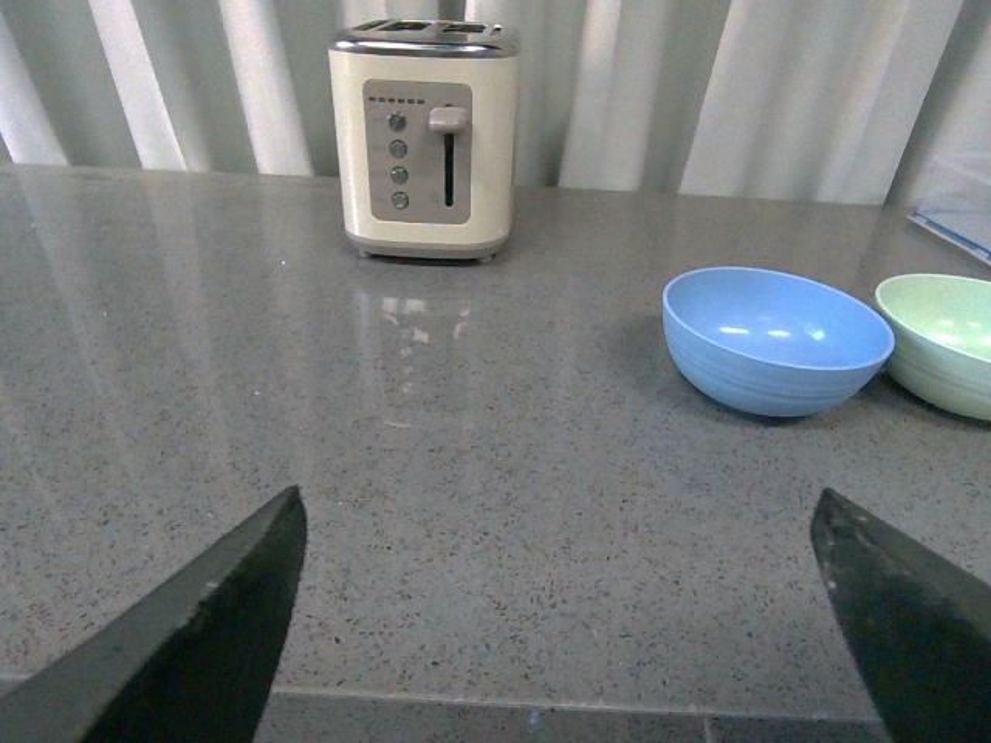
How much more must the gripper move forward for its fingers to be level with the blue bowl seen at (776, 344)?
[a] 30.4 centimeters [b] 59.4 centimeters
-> [a] 30.4 centimeters
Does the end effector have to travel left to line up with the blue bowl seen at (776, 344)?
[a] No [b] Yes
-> [a] No
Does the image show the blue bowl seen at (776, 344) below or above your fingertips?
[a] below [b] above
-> [b] above
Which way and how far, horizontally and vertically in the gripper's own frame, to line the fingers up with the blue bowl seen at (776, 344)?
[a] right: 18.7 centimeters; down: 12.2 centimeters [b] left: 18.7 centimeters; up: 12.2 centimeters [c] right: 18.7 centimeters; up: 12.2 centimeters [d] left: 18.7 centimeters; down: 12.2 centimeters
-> [a] right: 18.7 centimeters; down: 12.2 centimeters
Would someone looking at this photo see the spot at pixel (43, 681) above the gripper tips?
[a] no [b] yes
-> [a] no
